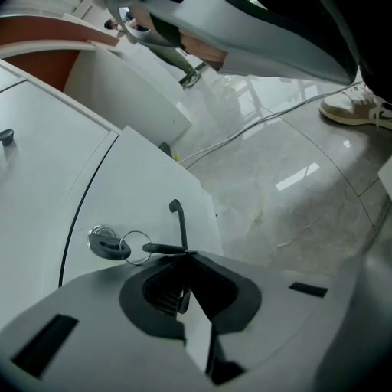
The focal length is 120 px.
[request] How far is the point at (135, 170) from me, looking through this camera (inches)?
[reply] About 5.6 inches from the camera.
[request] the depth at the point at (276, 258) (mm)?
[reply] Estimated at 161 millimeters.
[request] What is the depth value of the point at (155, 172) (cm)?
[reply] About 17.3 centimeters.
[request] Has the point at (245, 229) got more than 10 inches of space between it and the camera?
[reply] no
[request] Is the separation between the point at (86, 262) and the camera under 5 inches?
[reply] yes
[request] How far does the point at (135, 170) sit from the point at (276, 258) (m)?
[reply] Roughly 0.258 meters in a straight line.
